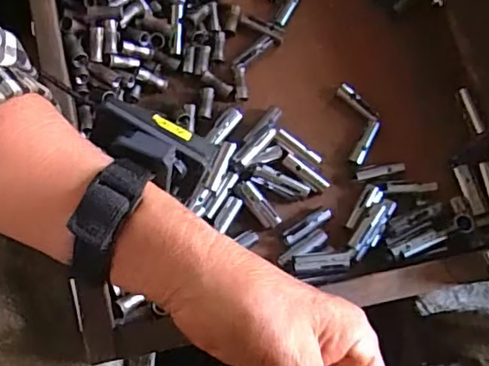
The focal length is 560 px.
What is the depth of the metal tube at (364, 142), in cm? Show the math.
Edge pixels: (377, 119), (354, 165)
True size ≈ 3.7 cm
Apparent size = √((377 − 354)² + (165 − 119)²) = 51 px
Depth = focal length × true size ÷ apparent size = 560 × 3.7 ÷ 51 = 40.6 cm
